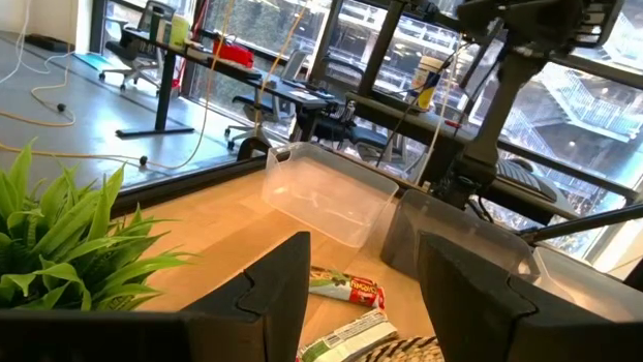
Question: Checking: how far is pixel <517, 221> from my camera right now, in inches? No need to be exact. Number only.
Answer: 38

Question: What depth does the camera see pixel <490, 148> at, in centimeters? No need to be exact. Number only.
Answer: 68

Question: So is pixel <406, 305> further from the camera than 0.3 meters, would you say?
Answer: yes

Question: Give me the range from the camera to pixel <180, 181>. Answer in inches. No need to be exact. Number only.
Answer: 18

